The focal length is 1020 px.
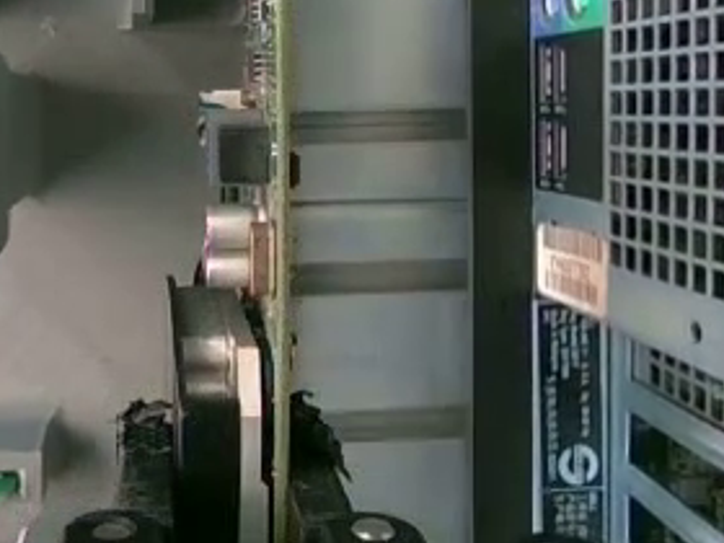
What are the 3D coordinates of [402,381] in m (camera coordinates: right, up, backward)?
(0.009, -0.028, -0.279)

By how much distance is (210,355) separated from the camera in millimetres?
141

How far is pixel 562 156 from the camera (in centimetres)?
24.3

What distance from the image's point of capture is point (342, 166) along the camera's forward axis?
0.268 metres

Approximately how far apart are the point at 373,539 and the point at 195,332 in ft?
0.147

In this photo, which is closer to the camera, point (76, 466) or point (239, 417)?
point (239, 417)

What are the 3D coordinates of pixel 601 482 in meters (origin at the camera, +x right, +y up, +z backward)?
(0.058, -0.052, -0.276)

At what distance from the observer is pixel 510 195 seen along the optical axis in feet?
0.858

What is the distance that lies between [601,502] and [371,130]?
0.359 ft

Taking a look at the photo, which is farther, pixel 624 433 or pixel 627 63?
pixel 624 433

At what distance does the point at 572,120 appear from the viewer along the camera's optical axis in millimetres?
237

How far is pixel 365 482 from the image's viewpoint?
11.00 inches

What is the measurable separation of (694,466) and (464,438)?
0.212ft

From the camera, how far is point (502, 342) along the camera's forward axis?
0.269m

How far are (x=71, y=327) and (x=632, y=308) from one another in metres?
0.132

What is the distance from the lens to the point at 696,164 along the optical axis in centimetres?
19.1

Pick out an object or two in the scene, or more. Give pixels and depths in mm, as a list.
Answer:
- gpu (234,381): 138 mm

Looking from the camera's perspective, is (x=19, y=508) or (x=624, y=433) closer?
(x=19, y=508)
